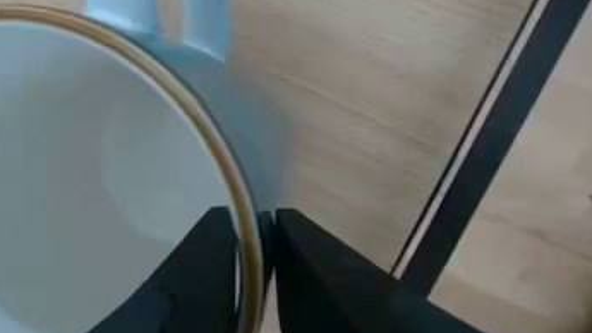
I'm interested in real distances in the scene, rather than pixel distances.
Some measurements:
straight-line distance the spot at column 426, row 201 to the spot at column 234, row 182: 144mm.
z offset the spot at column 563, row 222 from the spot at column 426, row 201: 147mm.
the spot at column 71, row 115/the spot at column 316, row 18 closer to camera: The spot at column 71, row 115.
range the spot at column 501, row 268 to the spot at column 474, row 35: 209mm.
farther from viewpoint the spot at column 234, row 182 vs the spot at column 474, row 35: The spot at column 474, row 35.
